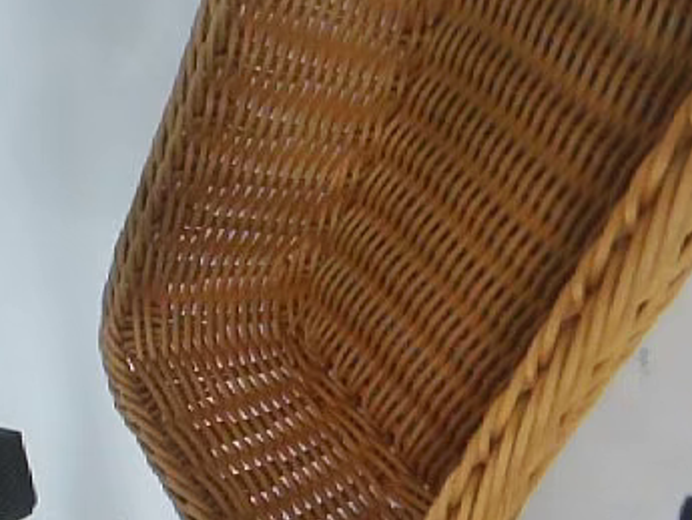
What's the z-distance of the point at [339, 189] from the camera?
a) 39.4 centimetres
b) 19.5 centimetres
a
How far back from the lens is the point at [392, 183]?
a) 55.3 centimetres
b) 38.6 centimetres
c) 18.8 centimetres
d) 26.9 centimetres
b
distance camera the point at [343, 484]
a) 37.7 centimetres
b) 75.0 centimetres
a
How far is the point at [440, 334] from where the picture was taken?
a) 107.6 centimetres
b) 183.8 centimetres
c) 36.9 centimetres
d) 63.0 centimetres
c
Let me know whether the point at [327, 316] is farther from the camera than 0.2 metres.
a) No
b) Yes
b
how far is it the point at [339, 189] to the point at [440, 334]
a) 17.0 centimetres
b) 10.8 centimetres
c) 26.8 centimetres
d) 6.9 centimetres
d
